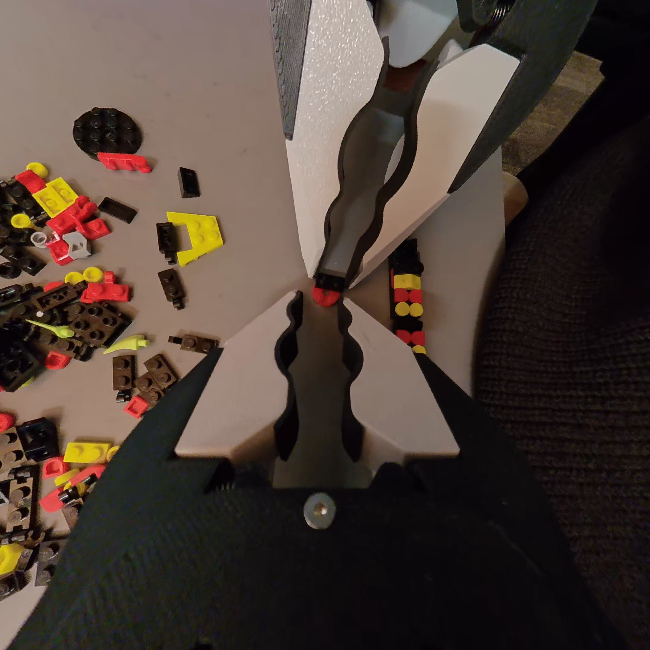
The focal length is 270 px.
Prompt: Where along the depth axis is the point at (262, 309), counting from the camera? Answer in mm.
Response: 150 mm

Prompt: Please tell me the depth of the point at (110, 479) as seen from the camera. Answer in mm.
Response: 58 mm

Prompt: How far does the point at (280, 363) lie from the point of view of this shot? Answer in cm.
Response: 9.0 cm

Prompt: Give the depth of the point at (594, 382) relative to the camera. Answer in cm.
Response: 12.4 cm

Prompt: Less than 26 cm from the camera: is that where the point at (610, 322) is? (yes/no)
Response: Yes

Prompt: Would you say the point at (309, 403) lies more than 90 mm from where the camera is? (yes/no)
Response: Yes

